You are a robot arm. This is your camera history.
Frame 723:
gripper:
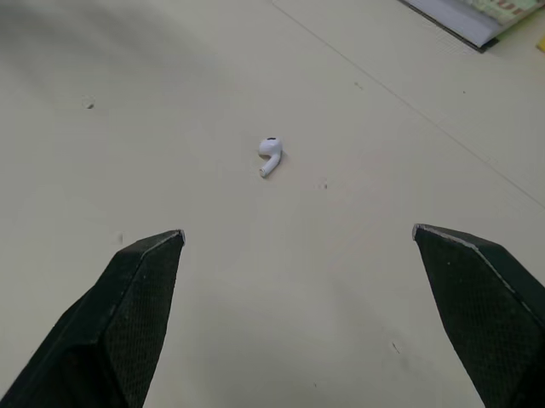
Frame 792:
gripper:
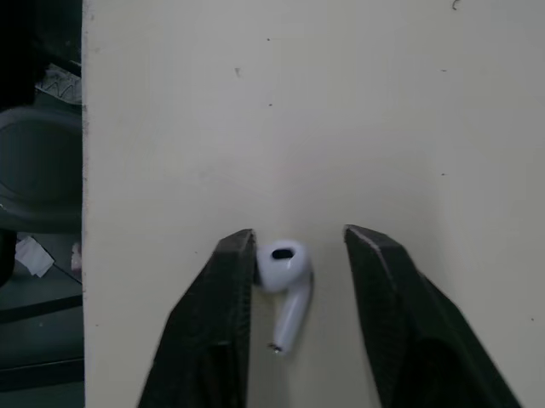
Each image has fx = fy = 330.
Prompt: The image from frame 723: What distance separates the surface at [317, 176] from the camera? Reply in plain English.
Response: The depth is 9.2 inches.

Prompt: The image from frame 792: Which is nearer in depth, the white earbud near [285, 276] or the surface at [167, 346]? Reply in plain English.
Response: I'd say the surface at [167, 346].

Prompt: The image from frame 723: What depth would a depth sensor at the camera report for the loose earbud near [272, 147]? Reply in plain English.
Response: It's 8.9 inches away.

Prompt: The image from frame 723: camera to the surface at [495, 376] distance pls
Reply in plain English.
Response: It's about 2.6 inches away.

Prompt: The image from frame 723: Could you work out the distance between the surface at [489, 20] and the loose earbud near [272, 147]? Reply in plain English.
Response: Close to 12.4 inches.

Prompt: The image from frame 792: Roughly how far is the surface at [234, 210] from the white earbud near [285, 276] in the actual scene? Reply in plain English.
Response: Roughly 1.0 inches in a straight line.

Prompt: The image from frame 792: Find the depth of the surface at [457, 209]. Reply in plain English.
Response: 4.1 inches or so.

